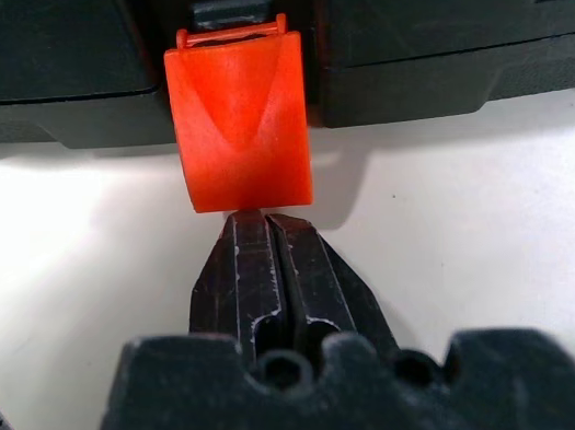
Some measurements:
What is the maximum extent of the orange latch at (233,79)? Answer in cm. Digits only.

3.8

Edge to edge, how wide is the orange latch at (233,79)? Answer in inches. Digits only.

1.1

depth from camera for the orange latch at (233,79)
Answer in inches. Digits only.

3.4

